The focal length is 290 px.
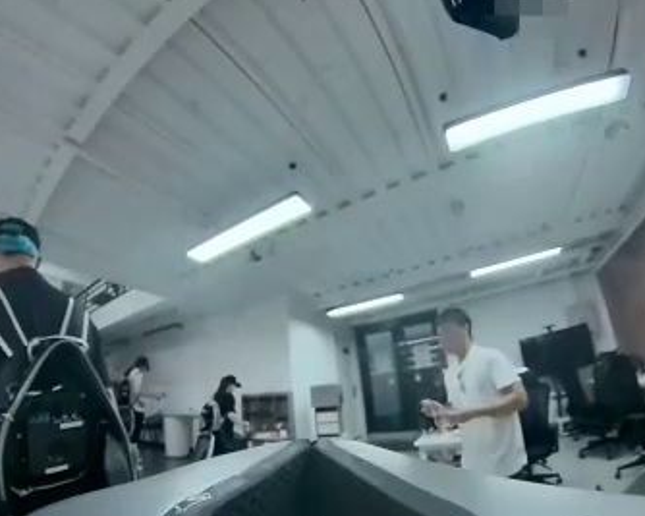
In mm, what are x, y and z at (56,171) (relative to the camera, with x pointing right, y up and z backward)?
(-1843, 678, -1593)

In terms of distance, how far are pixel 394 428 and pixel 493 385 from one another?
4327 millimetres

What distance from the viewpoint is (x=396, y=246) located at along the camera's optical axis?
11.946 feet

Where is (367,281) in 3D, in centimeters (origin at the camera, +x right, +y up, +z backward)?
(71.6, -35.8, -457.4)

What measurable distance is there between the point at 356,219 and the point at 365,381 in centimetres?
373.4

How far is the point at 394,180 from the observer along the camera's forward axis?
2521mm

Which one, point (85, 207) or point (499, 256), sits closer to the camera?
point (85, 207)

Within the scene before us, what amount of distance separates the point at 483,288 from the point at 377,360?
233.5 centimetres

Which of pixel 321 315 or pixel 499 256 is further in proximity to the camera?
pixel 321 315

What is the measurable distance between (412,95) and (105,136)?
6.598ft

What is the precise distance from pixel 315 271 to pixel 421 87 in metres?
2.71

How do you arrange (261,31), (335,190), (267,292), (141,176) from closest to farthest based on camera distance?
(261,31), (141,176), (335,190), (267,292)

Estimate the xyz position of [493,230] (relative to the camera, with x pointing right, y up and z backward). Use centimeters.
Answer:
(217.6, 38.2, -350.8)

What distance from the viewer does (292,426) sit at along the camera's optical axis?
3.38 m

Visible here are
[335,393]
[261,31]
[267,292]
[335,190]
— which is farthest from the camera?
[267,292]

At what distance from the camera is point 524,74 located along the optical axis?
1.59 metres

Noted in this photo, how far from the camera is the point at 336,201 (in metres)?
2.70

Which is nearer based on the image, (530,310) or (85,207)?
(85,207)

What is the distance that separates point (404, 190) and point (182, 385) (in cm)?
460.6

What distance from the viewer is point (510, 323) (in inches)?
176.23

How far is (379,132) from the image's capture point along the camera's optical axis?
2.03 meters

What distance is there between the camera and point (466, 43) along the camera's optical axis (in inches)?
56.73

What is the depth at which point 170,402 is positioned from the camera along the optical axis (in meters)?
4.40
